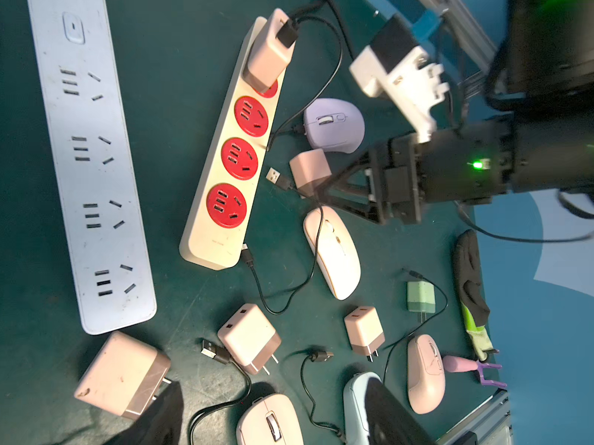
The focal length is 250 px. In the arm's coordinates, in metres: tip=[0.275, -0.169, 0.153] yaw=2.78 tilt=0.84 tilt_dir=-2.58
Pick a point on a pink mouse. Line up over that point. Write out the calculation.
Pink mouse: pixel (269, 421)
Spot straight below the gripper: (180, 330)
Error right in the image ≈ 0.075 m
Error up in the image ≈ -0.076 m
Image right, in the arm's axes = (cos(yaw), sin(yaw)) = (cos(2.78), sin(2.78)) = (-0.935, 0.354)
Image up, in the arm's axes = (-sin(yaw), cos(yaw)) = (-0.354, -0.935)
Move = error right · image right + error up · image up = 0.075 · (-0.935, 0.354) + (-0.076) · (-0.354, -0.935) = (-0.043, 0.098) m
Target = tip + move = (0.275, -0.169) + (-0.043, 0.098) = (0.232, -0.071) m
Distance to move = √((-0.043)² + 0.098²) = 0.107 m
Lined up already (within 0.02 m)? 0.107 ≥ 0.02, so no
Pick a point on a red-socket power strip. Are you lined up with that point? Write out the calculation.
Red-socket power strip: pixel (230, 161)
Spot straight below the gripper: (180, 330)
Error right in the image ≈ 0.026 m
Error up in the image ≈ 0.134 m
Image right, in the arm's axes = (cos(yaw), sin(yaw)) = (cos(2.78), sin(2.78)) = (-0.935, 0.354)
Image up, in the arm's axes = (-sin(yaw), cos(yaw)) = (-0.354, -0.935)
Move = error right · image right + error up · image up = 0.026 · (-0.935, 0.354) + 0.134 · (-0.354, -0.935) = (-0.072, -0.116) m
Target = tip + move = (0.275, -0.169) + (-0.072, -0.116) = (0.203, -0.285) m
Distance to move = √((-0.072)² + (-0.116)²) = 0.137 m
Lined up (within 0.02 m)? 0.137 ≥ 0.02, so no
